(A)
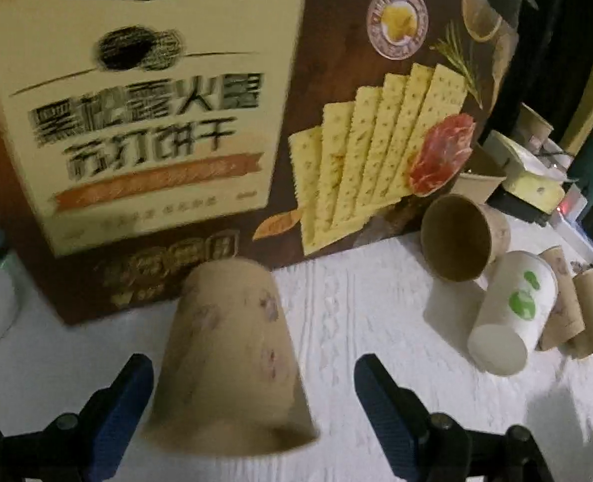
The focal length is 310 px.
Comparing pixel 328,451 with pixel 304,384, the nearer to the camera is pixel 328,451.
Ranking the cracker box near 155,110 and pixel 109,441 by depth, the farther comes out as the cracker box near 155,110.
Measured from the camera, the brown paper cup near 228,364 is 10.2 cm away.
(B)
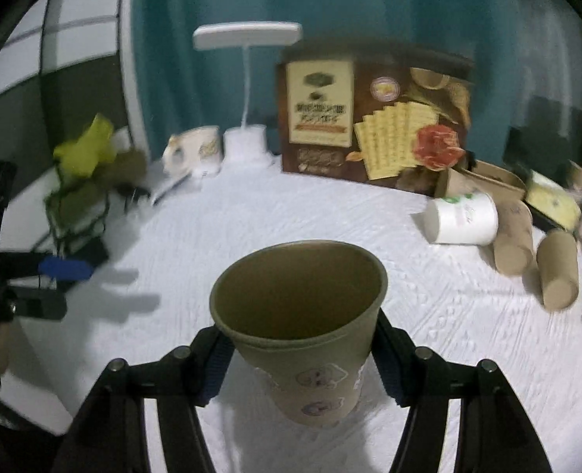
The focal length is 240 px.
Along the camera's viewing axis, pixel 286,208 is 34.8 cm out.
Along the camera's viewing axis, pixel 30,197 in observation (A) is 8.7 cm out.
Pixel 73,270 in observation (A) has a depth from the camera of 12.3 cm.
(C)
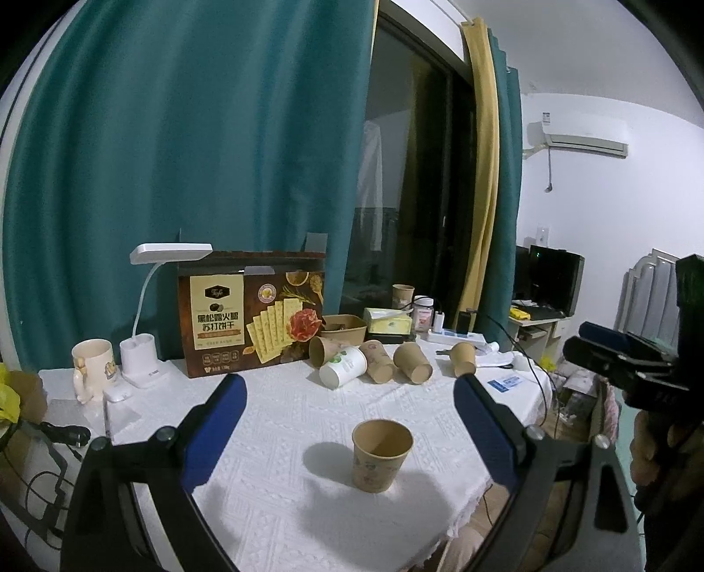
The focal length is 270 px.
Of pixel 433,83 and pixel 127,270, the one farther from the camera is pixel 433,83.
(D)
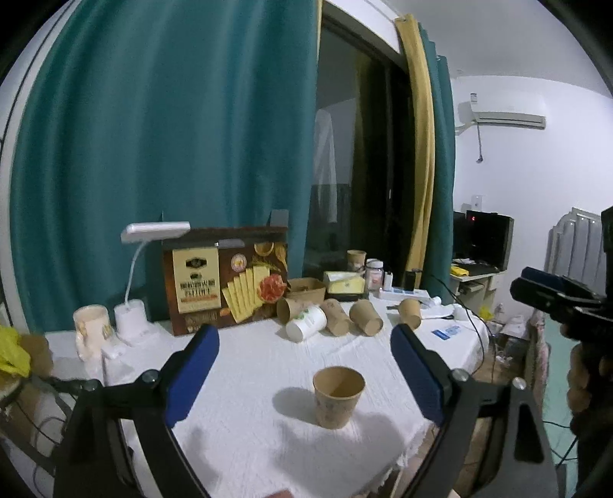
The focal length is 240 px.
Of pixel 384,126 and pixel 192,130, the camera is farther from pixel 384,126.
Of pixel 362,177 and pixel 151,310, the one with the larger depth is pixel 362,177.
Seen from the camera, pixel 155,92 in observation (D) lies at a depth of 40.3 cm.
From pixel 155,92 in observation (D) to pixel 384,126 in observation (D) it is 131.2 cm.
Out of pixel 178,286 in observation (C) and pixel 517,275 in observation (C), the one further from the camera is pixel 517,275 in observation (C).
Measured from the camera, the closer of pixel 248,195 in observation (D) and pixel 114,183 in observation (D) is pixel 114,183 in observation (D).
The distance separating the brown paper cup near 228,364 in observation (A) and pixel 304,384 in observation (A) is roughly 8.0 cm.
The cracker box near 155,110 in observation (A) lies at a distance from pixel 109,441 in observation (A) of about 11.0 cm.
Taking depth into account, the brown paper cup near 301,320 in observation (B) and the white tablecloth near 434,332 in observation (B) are 13.2 cm apart.
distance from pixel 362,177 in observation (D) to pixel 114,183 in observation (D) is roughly 138.4 cm
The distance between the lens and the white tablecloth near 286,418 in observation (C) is 42.6 cm.
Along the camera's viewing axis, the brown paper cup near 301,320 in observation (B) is 12.7 cm out.
